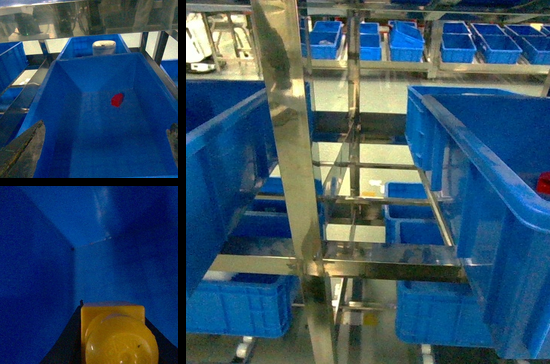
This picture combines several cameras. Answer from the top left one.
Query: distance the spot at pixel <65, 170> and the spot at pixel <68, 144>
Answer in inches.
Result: 3.3 in.
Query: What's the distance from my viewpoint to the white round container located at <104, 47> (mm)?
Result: 813 mm.
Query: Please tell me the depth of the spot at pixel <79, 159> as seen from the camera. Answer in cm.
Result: 42.9 cm.
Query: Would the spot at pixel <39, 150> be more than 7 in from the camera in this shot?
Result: No.
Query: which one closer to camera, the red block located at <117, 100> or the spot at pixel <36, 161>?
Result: The spot at pixel <36, 161>.
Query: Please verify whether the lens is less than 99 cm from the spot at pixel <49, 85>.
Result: Yes.
